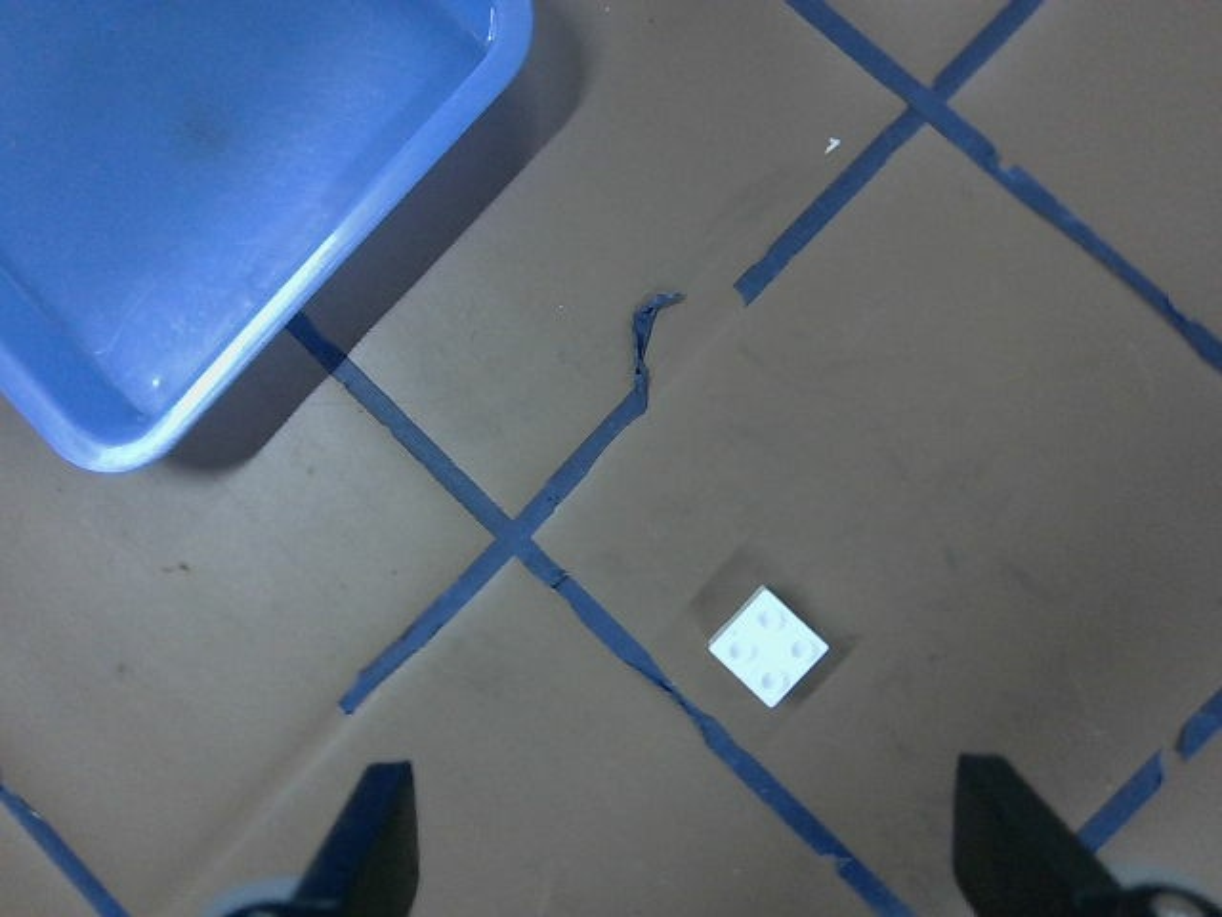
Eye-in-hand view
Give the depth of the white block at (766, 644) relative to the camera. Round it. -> That's 13 in.
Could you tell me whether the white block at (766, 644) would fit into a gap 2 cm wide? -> No
